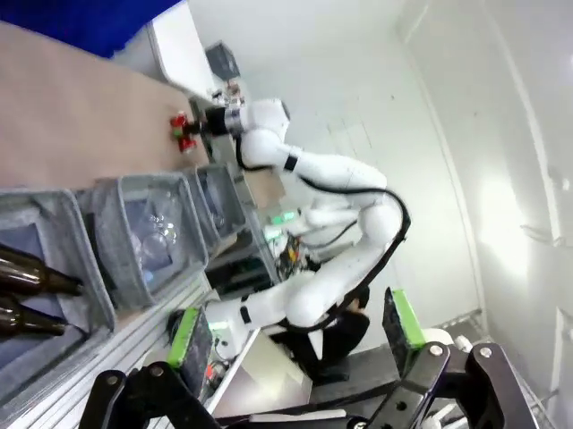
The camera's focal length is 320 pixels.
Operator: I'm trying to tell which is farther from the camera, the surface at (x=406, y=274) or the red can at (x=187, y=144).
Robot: The surface at (x=406, y=274)
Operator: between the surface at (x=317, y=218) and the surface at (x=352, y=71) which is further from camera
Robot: The surface at (x=352, y=71)
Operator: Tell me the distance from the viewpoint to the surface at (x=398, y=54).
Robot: 3.15 metres
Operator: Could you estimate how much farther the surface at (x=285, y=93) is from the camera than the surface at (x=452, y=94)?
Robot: 0.88 metres
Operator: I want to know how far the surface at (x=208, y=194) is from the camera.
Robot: 1.01 metres
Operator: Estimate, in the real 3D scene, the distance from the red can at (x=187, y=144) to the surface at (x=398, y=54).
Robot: 3.15 metres
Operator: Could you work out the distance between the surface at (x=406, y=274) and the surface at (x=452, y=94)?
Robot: 2.12 metres
